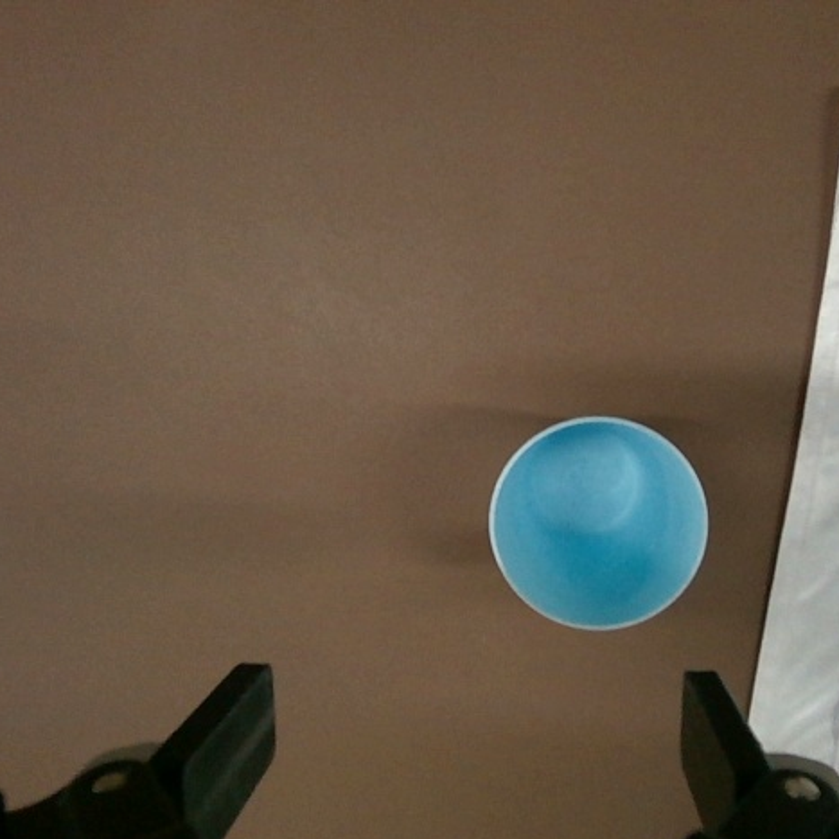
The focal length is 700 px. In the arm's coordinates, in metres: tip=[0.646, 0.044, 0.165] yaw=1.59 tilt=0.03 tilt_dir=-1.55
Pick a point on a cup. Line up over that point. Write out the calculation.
Cup: pixel (599, 521)
Going straight down, the gripper lands at: (502, 591)
Gap right in the image ≈ 0.040 m
Gap up in the image ≈ 0.008 m
Image right, in the arm's axes = (cos(yaw), sin(yaw)) = (cos(1.59), sin(1.59)) = (-0.019, 1.000)
Image up, in the arm's axes = (-sin(yaw), cos(yaw)) = (-1.000, -0.019)
Move = gap right × image right + gap up × image up = 0.040 × (-0.019, 1.000) + 0.008 × (-1.000, -0.019) = (-0.009, 0.040) m
Goal = tip + move = (0.646, 0.044) + (-0.009, 0.040) = (0.637, 0.084) m
Length of the move = √((-0.009)² + 0.040²) = 0.041 m
Lined up to begin with (within 0.02 m)? 0.041 ≥ 0.02, so no
